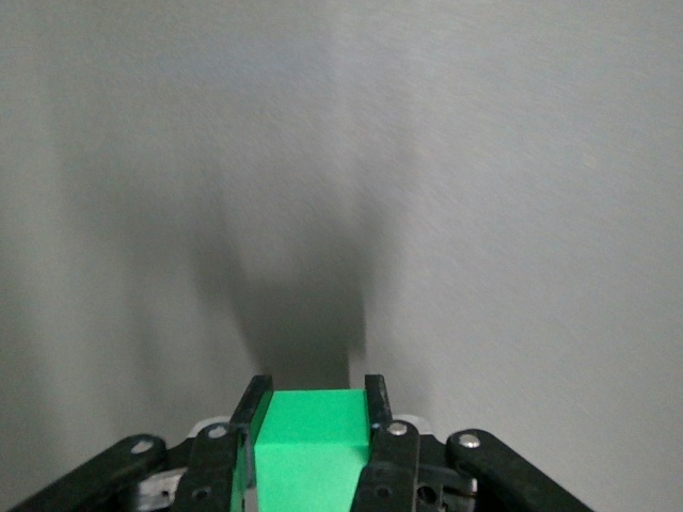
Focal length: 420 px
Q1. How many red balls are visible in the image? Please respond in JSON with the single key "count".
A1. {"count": 0}

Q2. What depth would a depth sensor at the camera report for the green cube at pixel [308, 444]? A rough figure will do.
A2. Estimated at 5 inches.

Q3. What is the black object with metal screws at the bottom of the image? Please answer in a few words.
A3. A robotic gripper

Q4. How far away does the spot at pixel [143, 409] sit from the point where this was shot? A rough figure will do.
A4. Roughly 7 inches from the viewpoint.

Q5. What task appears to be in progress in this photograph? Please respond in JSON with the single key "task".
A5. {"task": "gripping a green block"}

